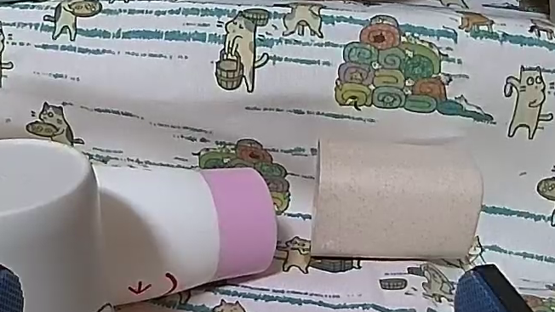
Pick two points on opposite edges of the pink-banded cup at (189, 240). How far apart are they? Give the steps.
Actual size ≈ 6.4 cm
Edge pixels: (183, 168), (194, 288)
Size in pixels = √((194 − 183)² + (288 − 168)²) = 121 px
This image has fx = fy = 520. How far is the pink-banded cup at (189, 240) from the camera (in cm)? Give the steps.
Distance = focal length × actual size / size in pixels = 520 × 6.4 / 121 = 27.5 cm
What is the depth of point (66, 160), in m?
0.192
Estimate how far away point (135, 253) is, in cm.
23.8
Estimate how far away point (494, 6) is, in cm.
37.4
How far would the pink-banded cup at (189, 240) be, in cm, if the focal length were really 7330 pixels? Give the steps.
Distance = focal length × actual size / size in pixels = 7330 × 6.4 / 121 = 387.7 cm
